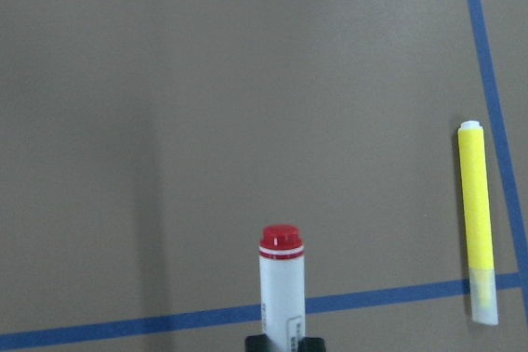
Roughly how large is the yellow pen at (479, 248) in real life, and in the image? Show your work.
Actual size ~ 13.9 cm
Edge pixels: (469, 120), (485, 323)
Apparent size = sqrt((485 - 469)**2 + (323 - 120)**2) = 204 px
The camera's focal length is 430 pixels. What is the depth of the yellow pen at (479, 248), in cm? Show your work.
Distance from the camera = focal length * actual size / apparent size = 430 * 13.9 / 204 = 29.3 cm
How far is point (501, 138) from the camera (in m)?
0.314
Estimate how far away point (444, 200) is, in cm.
30.5
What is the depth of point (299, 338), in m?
0.170
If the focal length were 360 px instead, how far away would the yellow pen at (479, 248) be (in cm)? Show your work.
Distance from the camera = focal length * actual size / apparent size = 360 * 13.9 / 204 = 24.5 cm
